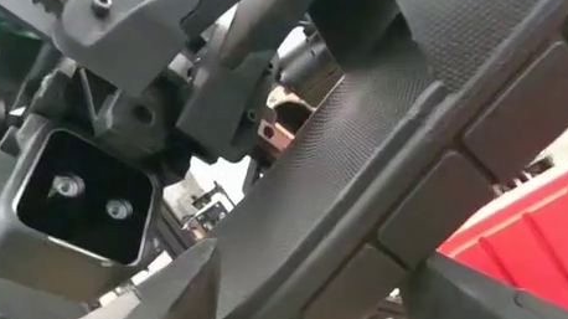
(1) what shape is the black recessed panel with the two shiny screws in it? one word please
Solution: square
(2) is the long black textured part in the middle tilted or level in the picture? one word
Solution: tilted
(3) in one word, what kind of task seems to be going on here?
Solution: assembly
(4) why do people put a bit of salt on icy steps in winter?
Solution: salt lowers the freezing point of water, so it helps the ice melt and makes the steps less slippery.
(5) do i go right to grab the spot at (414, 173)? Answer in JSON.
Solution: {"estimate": true}
